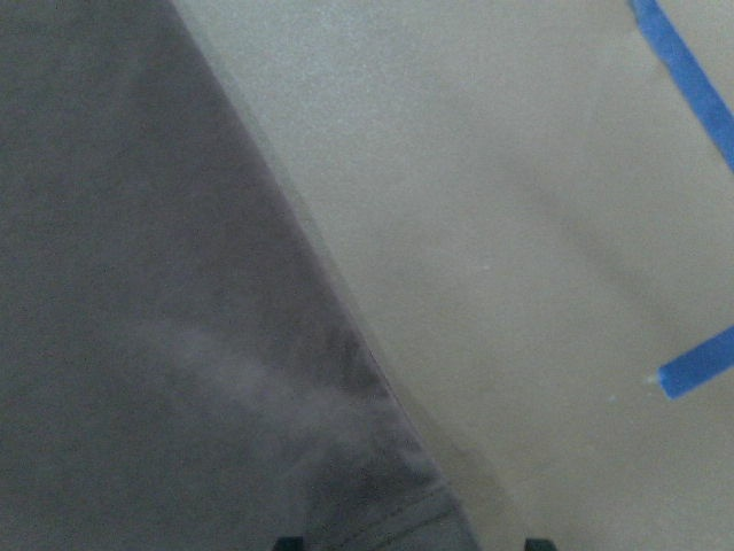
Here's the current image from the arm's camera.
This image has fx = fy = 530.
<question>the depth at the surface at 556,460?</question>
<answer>6.1in</answer>
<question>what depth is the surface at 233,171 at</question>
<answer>6.8in</answer>
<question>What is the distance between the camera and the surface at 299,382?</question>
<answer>6.4in</answer>
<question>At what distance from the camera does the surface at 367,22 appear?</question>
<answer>7.0in</answer>
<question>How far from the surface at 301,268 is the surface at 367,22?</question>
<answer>3.4in</answer>
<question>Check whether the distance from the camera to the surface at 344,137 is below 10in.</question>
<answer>Yes</answer>
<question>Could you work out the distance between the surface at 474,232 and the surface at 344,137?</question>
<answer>2.0in</answer>
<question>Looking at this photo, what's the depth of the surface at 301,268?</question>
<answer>6.6in</answer>
